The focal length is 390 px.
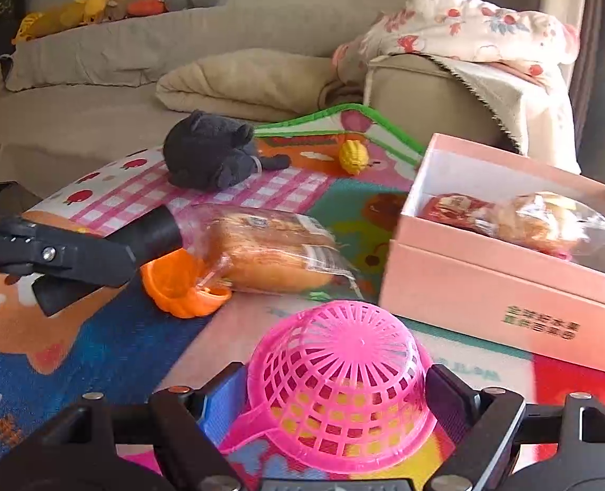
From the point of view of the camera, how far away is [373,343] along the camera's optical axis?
124mm

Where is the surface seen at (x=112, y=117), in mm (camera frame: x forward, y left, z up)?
(884, 487, 332)

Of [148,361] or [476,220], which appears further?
[476,220]

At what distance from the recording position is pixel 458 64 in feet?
1.466

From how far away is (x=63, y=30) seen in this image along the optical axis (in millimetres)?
1506

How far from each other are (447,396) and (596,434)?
0.049 m

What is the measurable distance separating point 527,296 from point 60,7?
237.3cm

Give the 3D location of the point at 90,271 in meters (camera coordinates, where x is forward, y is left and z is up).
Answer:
(0.133, 0.081, -0.008)

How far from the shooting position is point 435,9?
0.497 metres

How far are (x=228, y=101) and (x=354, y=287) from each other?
66.5cm

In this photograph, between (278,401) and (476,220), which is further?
(476,220)

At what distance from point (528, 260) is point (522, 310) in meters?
0.032

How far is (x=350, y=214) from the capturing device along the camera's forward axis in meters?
0.342

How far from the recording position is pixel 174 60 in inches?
49.50

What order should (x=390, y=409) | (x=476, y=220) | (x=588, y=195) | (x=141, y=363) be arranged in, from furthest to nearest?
(x=588, y=195) → (x=476, y=220) → (x=141, y=363) → (x=390, y=409)

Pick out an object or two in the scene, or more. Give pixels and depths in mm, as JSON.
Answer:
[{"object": "wrapped bread loaf", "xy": [271, 251], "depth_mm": 228}, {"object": "yellow toy corn", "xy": [354, 154], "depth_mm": 407}, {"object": "black plush toy", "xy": [211, 149], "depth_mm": 334}, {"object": "beige sofa", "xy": [81, 96], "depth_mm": 1207}, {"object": "open pink box", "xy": [529, 286], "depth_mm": 188}, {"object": "upturned pink plastic basket", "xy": [340, 385], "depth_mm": 116}]

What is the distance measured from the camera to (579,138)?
727 millimetres

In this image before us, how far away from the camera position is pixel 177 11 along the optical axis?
1222 mm
